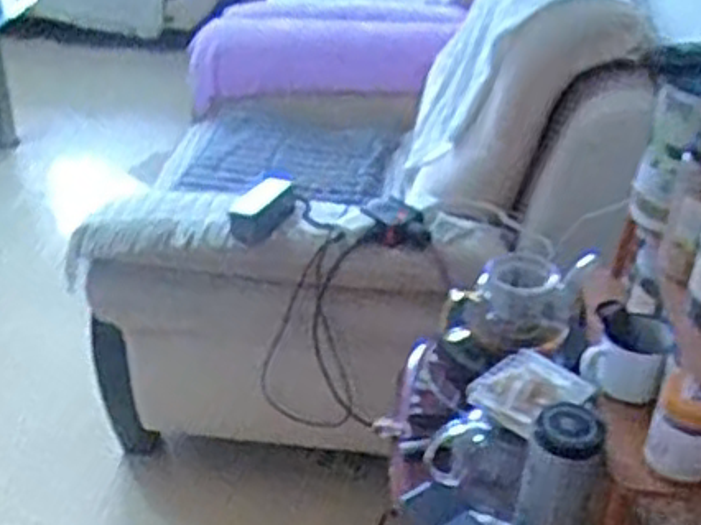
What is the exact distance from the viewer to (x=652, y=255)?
1.071 meters

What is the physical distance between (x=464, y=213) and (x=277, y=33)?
82.5 centimetres

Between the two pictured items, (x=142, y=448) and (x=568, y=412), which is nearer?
(x=568, y=412)

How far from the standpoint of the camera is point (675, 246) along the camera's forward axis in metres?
0.958

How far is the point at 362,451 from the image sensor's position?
1580 millimetres

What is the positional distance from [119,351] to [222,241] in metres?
0.276

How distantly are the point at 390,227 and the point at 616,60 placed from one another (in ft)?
1.442

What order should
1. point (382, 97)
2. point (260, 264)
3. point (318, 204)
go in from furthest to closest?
1. point (382, 97)
2. point (318, 204)
3. point (260, 264)

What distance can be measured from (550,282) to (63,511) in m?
1.021

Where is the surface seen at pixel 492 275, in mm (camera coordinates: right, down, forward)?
(163, 15, 1120)

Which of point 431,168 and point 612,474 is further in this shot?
point 431,168

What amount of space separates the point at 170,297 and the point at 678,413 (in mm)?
881

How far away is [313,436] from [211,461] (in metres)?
0.204

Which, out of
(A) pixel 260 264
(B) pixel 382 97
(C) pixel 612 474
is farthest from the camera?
(B) pixel 382 97

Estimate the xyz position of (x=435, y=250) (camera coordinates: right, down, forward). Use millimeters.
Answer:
(123, -16, 1423)

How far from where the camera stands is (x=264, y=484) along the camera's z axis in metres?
1.656

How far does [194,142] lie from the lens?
6.652 feet

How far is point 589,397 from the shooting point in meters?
1.016

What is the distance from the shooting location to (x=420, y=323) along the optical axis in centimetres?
143.4

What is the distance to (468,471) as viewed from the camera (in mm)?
1047

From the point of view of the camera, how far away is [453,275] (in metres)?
1.399

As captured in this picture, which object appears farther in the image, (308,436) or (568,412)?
(308,436)

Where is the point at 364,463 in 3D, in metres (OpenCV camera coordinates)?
(0.023, 0.329, 1.594)
